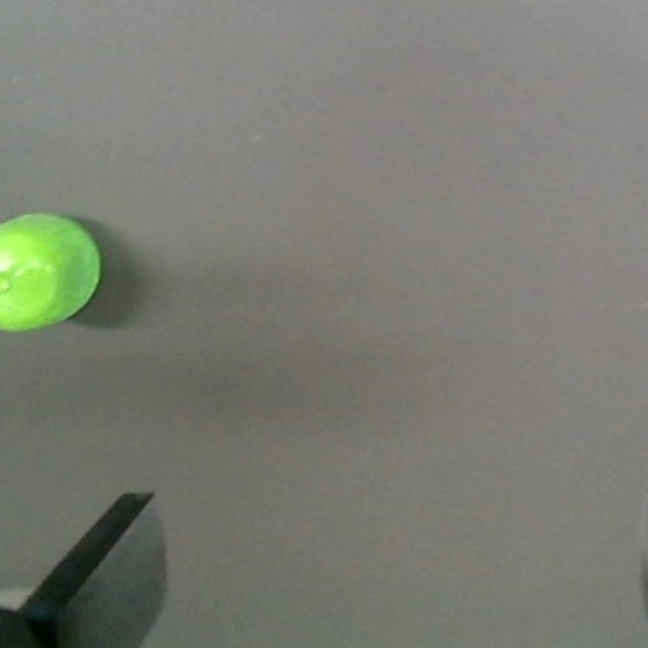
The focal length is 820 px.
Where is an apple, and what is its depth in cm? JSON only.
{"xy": [28, 274], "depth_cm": 50.7}
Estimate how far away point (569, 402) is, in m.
0.583
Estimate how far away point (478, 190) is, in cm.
55.1
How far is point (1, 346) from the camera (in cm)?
58.2
